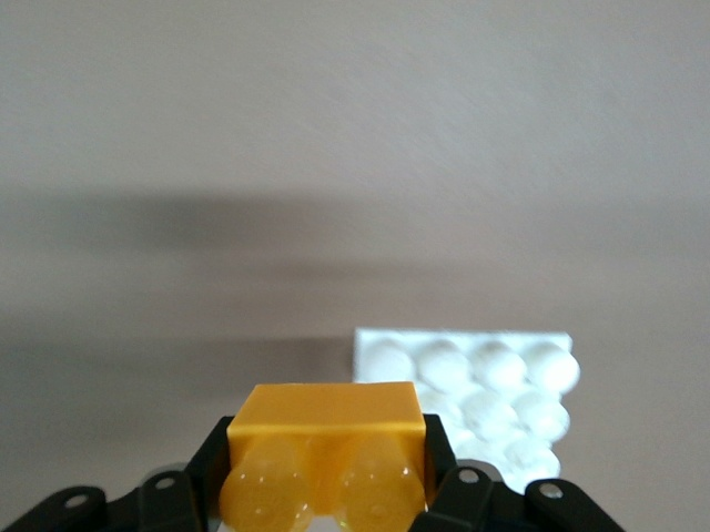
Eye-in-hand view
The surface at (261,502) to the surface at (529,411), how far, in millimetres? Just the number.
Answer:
182
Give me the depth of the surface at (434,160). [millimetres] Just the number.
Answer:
228
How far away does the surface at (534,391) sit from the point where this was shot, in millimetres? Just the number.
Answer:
248
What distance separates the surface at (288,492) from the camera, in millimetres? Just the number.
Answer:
116
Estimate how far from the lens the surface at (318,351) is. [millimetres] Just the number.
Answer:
251
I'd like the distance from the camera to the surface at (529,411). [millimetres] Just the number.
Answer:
247
